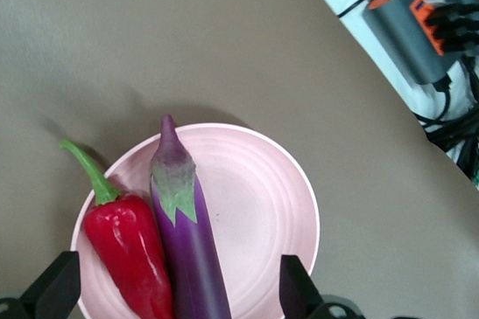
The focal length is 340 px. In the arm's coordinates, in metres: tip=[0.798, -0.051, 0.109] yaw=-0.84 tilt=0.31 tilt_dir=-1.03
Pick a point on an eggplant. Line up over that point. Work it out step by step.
Eggplant: pixel (201, 305)
Where the gripper would land: (156, 224)
Error right in the image ≈ 0.026 m
Error up in the image ≈ -0.056 m
Image right, in the arm's axes = (cos(yaw), sin(yaw)) = (cos(-0.84), sin(-0.84)) = (0.667, -0.745)
Image up, in the arm's axes = (-sin(yaw), cos(yaw)) = (0.745, 0.667)
Move = error right × image right + error up × image up = 0.026 × (0.667, -0.745) + (-0.056) × (0.745, 0.667) = (-0.024, -0.057) m
Goal = tip + move = (0.798, -0.051) + (-0.024, -0.057) = (0.774, -0.108) m
Length of the move = √((-0.024)² + (-0.057)²) = 0.062 m
Lined up before the move (within 0.02 m)? 0.062 ≥ 0.02, so no
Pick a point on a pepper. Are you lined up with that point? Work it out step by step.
Pepper: pixel (120, 225)
Where the gripper would land: (156, 224)
Error right in the image ≈ -0.024 m
Error up in the image ≈ 0.005 m
Image right, in the arm's axes = (cos(yaw), sin(yaw)) = (cos(-0.84), sin(-0.84)) = (0.667, -0.745)
Image up, in the arm's axes = (-sin(yaw), cos(yaw)) = (0.745, 0.667)
Move = error right × image right + error up × image up = -0.024 × (0.667, -0.745) + 0.005 × (0.745, 0.667) = (-0.012, 0.021) m
Goal = tip + move = (0.798, -0.051) + (-0.012, 0.021) = (0.786, -0.030) m
Length of the move = √((-0.012)² + 0.021²) = 0.024 m
Lined up (within 0.02 m)? 0.024 ≥ 0.02, so no
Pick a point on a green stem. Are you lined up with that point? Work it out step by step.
Green stem: pixel (106, 193)
Where the gripper would land: (156, 224)
Error right in the image ≈ -0.031 m
Error up in the image ≈ 0.024 m
Image right, in the arm's axes = (cos(yaw), sin(yaw)) = (cos(-0.84), sin(-0.84)) = (0.667, -0.745)
Image up, in the arm's axes = (-sin(yaw), cos(yaw)) = (0.745, 0.667)
Move = error right × image right + error up × image up = -0.031 × (0.667, -0.745) + 0.024 × (0.745, 0.667) = (-0.003, 0.039) m
Goal = tip + move = (0.798, -0.051) + (-0.003, 0.039) = (0.795, -0.012) m
Length of the move = √((-0.003)² + 0.039²) = 0.039 m
Lined up (within 0.02 m)? 0.039 ≥ 0.02, so no
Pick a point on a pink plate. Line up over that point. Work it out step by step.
Pink plate: pixel (260, 197)
Where the gripper would land: (156, 224)
Error right in the image ≈ 0.096 m
Error up in the image ≈ -0.003 m
Image right, in the arm's axes = (cos(yaw), sin(yaw)) = (cos(-0.84), sin(-0.84)) = (0.667, -0.745)
Image up, in the arm's axes = (-sin(yaw), cos(yaw)) = (0.745, 0.667)
Move = error right × image right + error up × image up = 0.096 × (0.667, -0.745) + (-0.003) × (0.745, 0.667) = (0.062, -0.074) m
Goal = tip + move = (0.798, -0.051) + (0.062, -0.074) = (0.860, -0.125) m
Length of the move = √(0.062² + (-0.074)²) = 0.097 m
Lined up before the move (within 0.02 m)? 0.097 ≥ 0.02, so no
